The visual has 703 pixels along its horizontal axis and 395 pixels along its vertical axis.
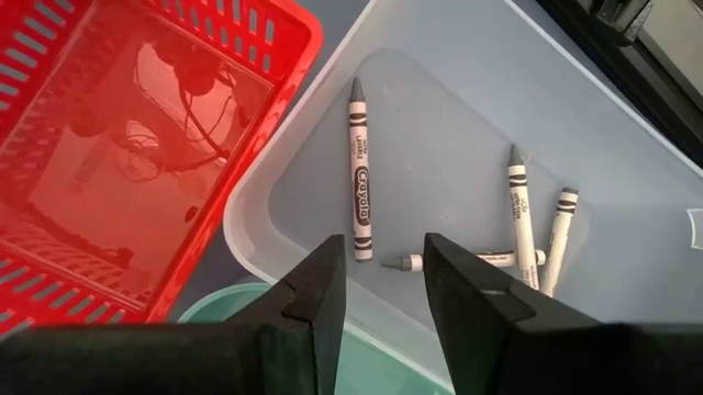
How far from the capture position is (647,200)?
0.169 metres

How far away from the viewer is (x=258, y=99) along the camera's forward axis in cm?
16.9

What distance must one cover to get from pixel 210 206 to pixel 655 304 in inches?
9.04

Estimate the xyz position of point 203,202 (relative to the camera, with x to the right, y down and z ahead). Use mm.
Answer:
(-68, 3, 165)

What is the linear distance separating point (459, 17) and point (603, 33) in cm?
9.8

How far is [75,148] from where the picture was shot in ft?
0.512

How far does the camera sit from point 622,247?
19.5cm

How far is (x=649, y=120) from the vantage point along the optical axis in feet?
0.677

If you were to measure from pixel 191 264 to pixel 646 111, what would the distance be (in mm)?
249

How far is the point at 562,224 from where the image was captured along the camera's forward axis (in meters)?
0.194

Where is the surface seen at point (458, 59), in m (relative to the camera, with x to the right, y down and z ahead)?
(0.051, -0.065, 0.167)

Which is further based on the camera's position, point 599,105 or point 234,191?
point 599,105

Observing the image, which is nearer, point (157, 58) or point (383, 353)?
point (157, 58)

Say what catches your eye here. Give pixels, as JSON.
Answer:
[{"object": "red plastic mesh basket", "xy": [253, 44]}, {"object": "clear plastic rectangular tray", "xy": [461, 143]}]

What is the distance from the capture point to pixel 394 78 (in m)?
0.181

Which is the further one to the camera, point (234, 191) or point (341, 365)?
point (341, 365)

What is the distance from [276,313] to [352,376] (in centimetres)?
13.9

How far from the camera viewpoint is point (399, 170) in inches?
7.20
